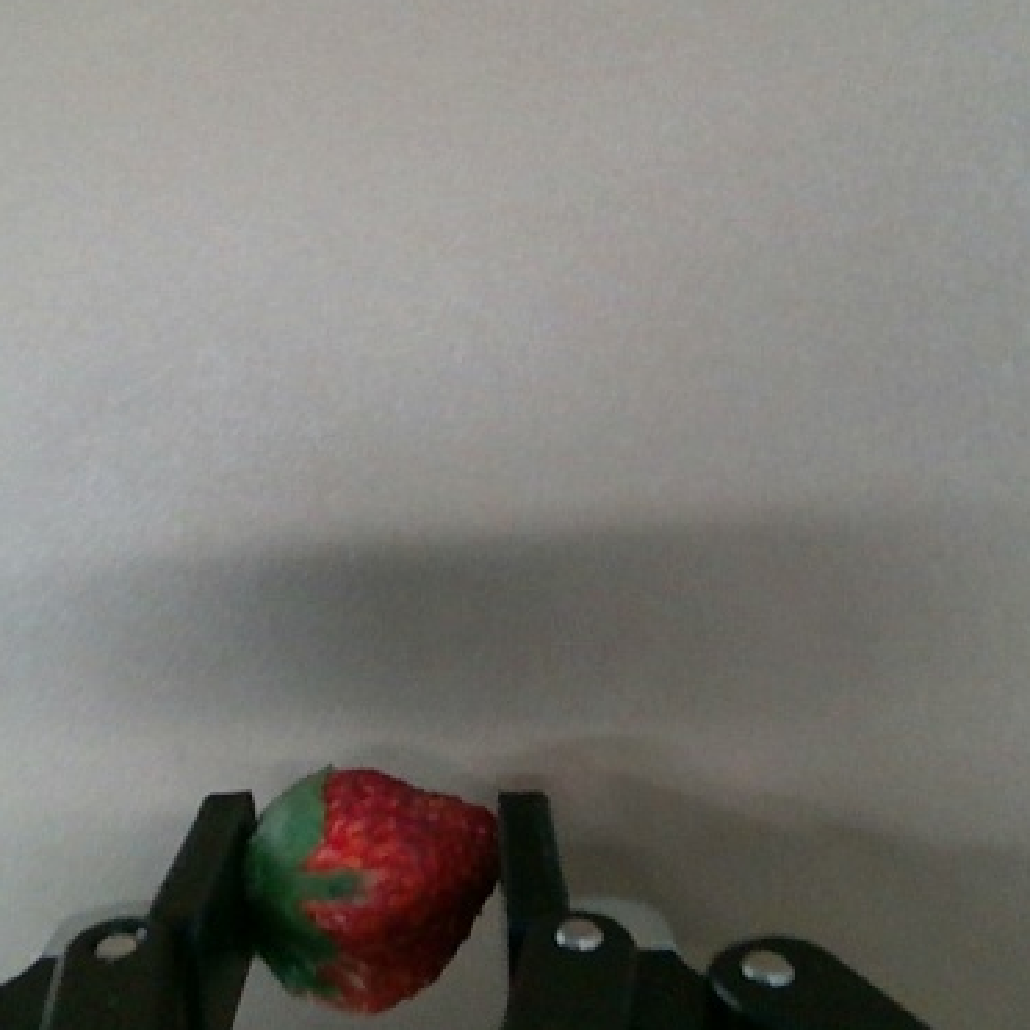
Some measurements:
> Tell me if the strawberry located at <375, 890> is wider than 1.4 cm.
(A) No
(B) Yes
B
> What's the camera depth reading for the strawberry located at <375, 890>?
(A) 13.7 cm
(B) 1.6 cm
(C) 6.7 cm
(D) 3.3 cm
A
